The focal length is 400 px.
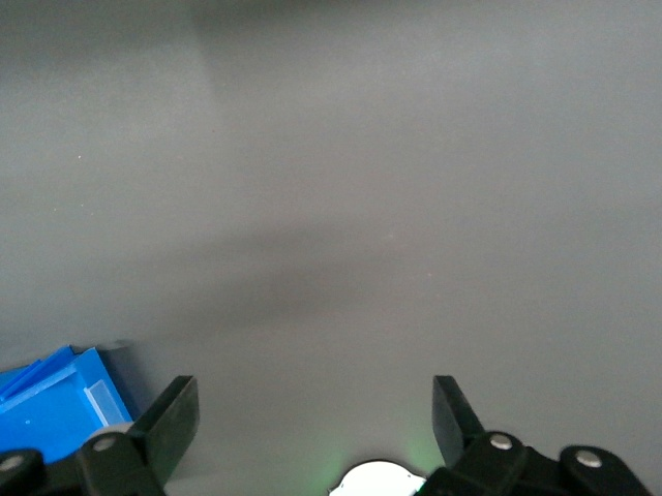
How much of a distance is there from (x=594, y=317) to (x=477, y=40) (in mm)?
459

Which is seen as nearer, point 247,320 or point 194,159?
point 194,159

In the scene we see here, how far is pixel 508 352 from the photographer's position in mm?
655

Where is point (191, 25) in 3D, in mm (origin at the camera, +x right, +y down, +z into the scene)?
(-180, -284, 502)

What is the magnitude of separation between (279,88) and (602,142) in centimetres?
44.4

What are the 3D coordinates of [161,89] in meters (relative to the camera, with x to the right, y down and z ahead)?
(-0.228, -0.213, 0.527)

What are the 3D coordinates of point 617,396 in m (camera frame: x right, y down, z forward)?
(0.487, 0.253, 0.682)

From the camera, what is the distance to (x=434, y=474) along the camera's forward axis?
0.085 meters

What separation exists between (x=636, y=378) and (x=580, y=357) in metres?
0.111

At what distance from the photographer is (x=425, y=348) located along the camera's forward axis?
0.654 meters

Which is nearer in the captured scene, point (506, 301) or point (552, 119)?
point (552, 119)

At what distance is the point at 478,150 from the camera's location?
548mm

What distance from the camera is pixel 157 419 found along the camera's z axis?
0.389 ft

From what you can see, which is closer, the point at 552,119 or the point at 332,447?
the point at 552,119

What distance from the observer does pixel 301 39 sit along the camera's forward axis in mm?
506

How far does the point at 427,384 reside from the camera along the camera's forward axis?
2.226ft

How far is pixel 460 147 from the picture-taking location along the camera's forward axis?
54.7 cm

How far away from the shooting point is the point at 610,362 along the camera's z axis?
2.162 ft

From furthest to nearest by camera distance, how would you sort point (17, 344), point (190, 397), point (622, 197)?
point (17, 344), point (622, 197), point (190, 397)

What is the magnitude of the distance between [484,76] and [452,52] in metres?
0.053

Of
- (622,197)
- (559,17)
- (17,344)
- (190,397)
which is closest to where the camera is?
(190,397)

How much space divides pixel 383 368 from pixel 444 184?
0.318 meters

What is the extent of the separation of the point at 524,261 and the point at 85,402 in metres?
0.711
